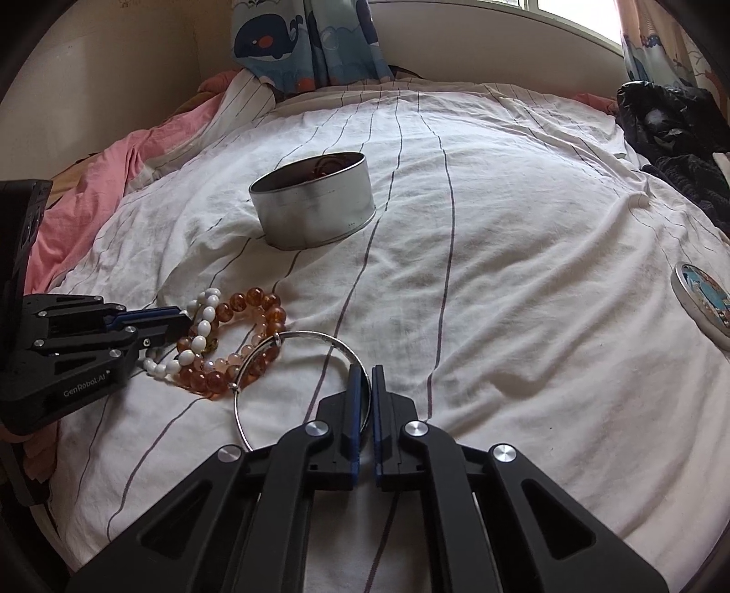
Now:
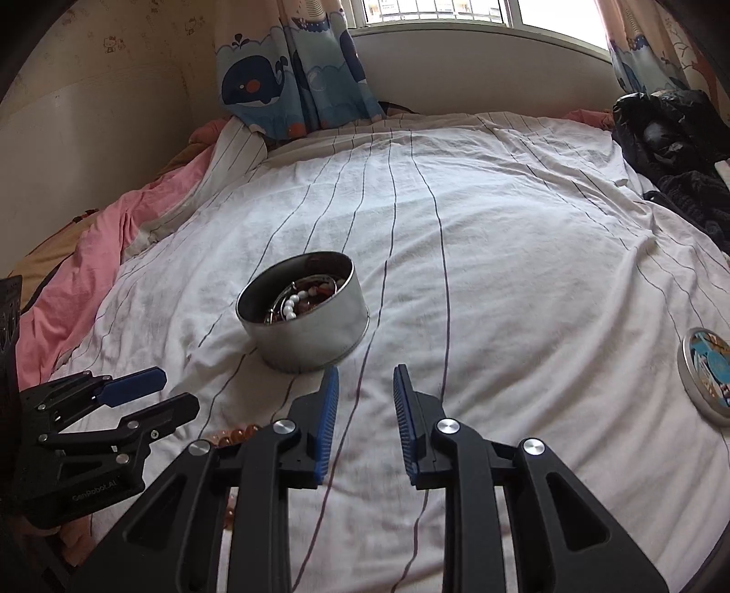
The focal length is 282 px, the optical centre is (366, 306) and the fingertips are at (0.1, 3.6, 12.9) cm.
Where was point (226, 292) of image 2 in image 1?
[234, 198]
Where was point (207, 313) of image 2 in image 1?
[214, 213]
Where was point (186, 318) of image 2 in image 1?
[193, 217]
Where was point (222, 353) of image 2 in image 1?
[228, 237]
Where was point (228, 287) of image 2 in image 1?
[236, 194]
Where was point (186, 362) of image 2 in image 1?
[190, 246]
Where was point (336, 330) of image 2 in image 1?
[345, 215]
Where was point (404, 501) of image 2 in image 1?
[414, 360]
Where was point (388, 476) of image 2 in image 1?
[396, 334]
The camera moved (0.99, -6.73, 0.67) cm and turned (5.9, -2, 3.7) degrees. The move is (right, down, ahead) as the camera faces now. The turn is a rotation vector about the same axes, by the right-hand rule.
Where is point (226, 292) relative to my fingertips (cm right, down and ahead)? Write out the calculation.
In image 1: (234, 198)
Lens distortion: too large to triangulate
Depth by eye ≈ 28.4 cm
Right of the camera ≈ -15.5 cm
Down from the camera ≈ -1.6 cm
From the fingertips = (right, down, depth) − fingertips = (-15.5, -1.6, 28.4) − (0.1, 3.6, 12.9) = (-15.6, -5.2, 15.5) cm
Would closing now pinch that exact spot? no
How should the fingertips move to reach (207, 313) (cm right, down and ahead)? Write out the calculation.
In image 1: (214, 213)
Lens distortion: too large to triangulate
Depth by eye ≈ 25.7 cm
Right of the camera ≈ -16.4 cm
Down from the camera ≈ 0.7 cm
From the fingertips = (right, down, depth) − fingertips = (-16.4, 0.7, 25.7) − (0.1, 3.6, 12.9) = (-16.5, -2.9, 12.8) cm
Would closing now pinch that exact spot? no
